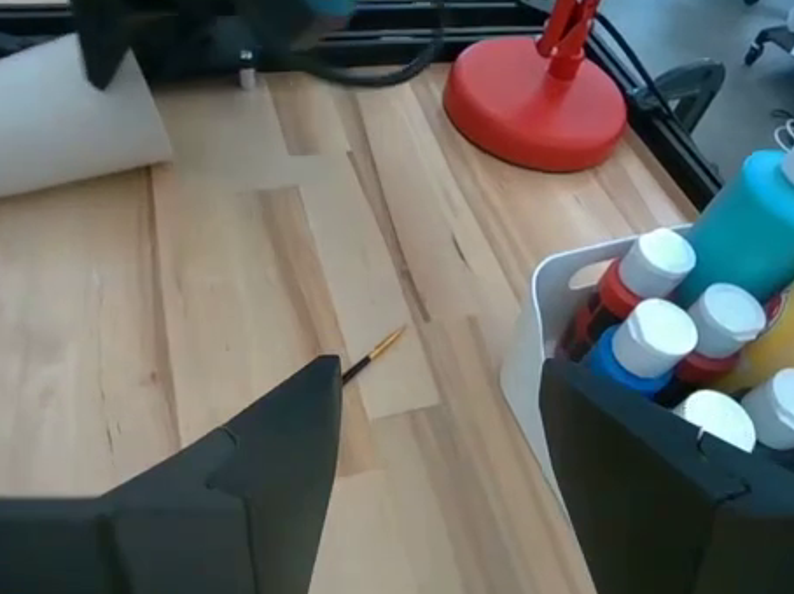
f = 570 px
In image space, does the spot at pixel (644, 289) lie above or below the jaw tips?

Above.

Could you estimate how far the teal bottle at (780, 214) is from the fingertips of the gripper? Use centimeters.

19.0 centimeters.

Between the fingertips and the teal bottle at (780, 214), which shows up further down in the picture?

The fingertips.

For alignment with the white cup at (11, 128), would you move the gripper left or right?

Left.

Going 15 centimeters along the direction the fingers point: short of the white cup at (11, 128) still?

Yep.

